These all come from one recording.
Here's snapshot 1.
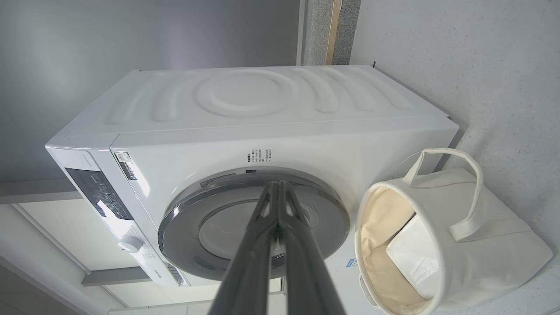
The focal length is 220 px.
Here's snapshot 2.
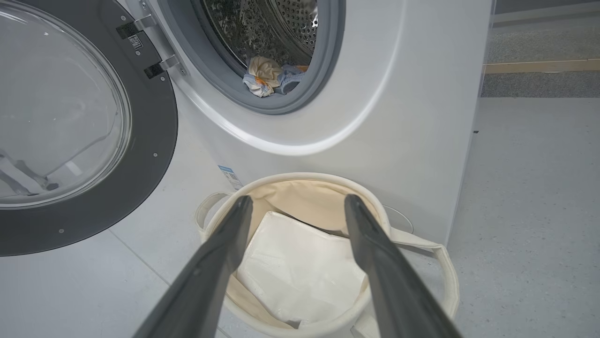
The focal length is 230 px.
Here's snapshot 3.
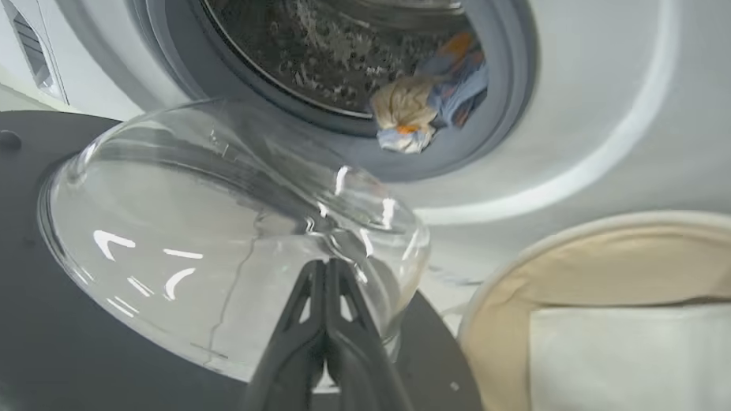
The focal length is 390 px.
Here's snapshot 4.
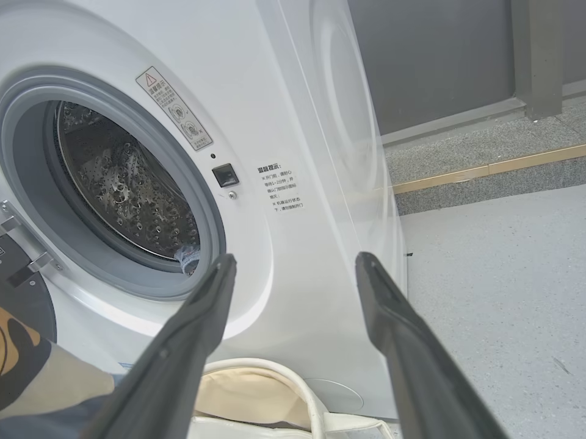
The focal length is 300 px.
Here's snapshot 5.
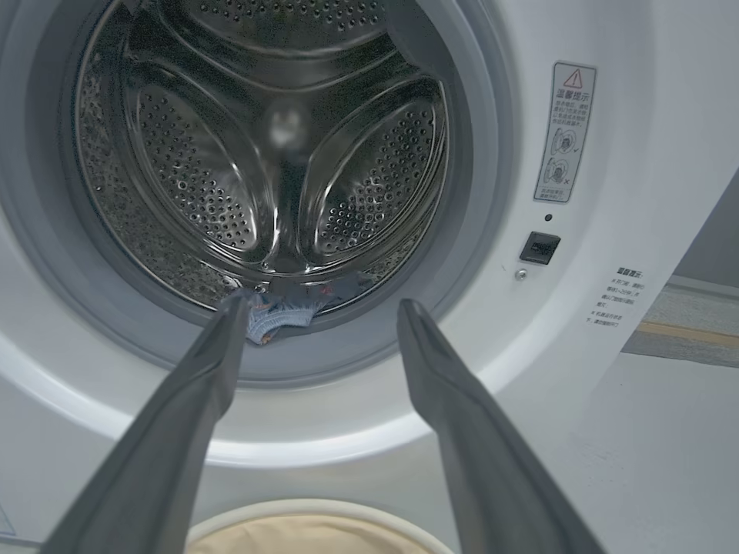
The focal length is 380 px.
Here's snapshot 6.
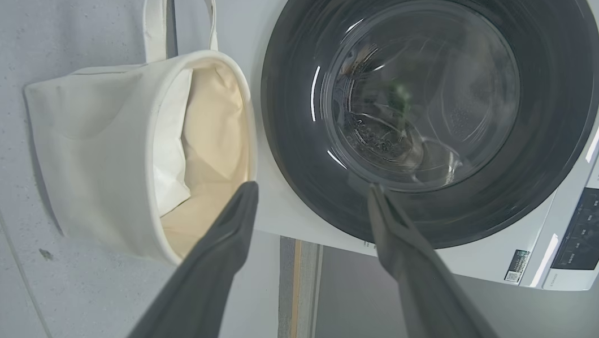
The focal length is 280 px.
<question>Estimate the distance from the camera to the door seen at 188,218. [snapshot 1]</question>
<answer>I'd say 47.8 cm.</answer>
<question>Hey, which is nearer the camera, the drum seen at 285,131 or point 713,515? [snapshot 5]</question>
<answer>It looks like the drum seen at 285,131 is nearer.</answer>
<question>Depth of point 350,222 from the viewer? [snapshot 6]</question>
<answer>About 46.7 cm.</answer>
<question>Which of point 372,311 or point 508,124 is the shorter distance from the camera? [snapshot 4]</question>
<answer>The closer one is point 372,311.</answer>
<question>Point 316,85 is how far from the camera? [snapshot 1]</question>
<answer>It's about 61.7 cm away.</answer>
